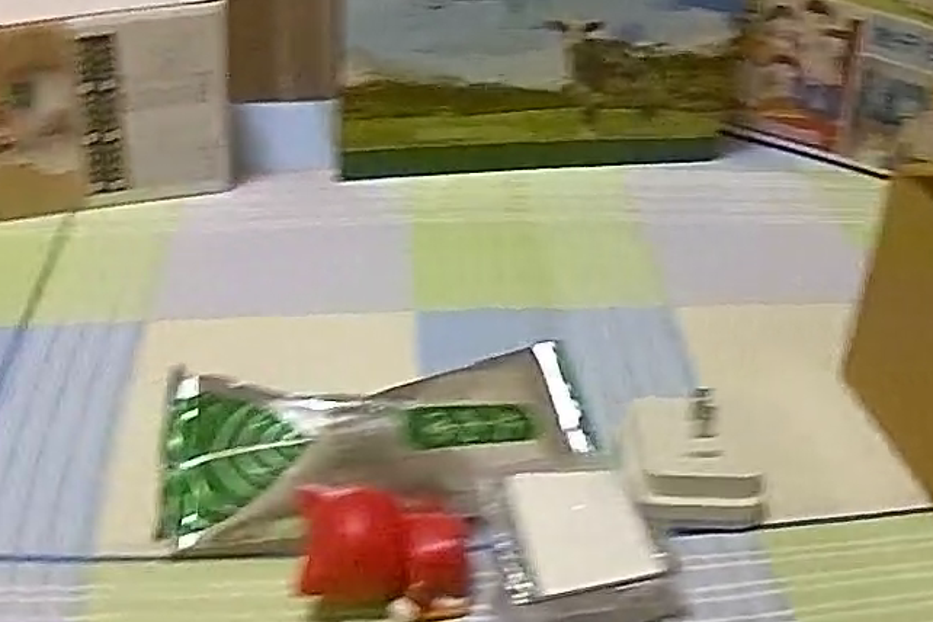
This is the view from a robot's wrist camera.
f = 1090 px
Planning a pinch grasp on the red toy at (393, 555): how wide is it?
The red toy at (393, 555): about 6.3 cm.
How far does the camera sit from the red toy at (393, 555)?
About 41.7 cm.
